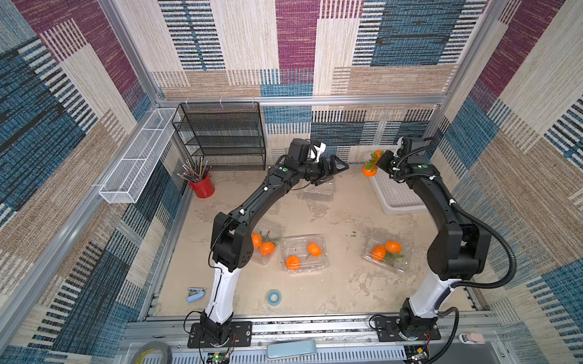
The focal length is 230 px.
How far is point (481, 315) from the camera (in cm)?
79.6
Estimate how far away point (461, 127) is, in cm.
90.6
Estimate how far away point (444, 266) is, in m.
0.498
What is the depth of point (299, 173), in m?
0.695
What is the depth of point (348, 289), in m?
0.842
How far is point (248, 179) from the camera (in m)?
1.187
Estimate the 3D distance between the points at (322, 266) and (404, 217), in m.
0.464
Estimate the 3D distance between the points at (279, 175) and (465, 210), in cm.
76.0
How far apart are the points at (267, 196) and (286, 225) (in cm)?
41.9
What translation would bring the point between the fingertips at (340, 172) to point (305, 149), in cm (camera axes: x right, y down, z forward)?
-13.0, -5.8, -13.1
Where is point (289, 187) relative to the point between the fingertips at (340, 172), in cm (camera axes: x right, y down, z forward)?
-17.9, 5.7, -15.3
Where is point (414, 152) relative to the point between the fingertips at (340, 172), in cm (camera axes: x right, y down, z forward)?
18.8, -4.8, -15.2
